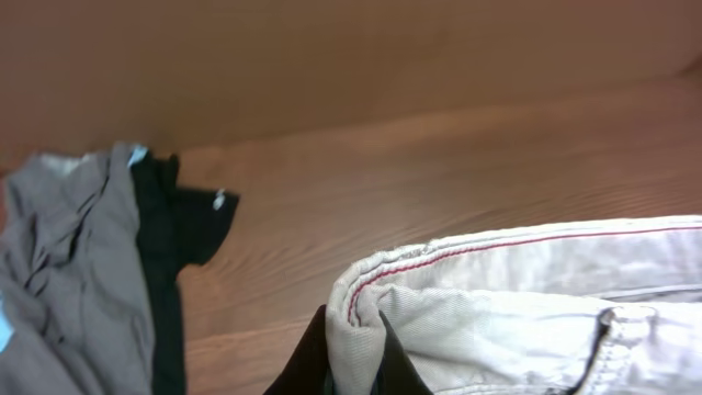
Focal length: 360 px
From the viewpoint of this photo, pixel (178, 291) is 57.2 centimeters away.
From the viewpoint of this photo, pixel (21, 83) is 51.0 centimeters away.
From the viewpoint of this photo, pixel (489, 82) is 73.7 centimeters away.
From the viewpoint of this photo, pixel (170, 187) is 64.9 centimeters away.
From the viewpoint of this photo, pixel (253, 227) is 63.8 centimeters away.
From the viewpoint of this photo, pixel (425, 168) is 71.0 centimeters away.
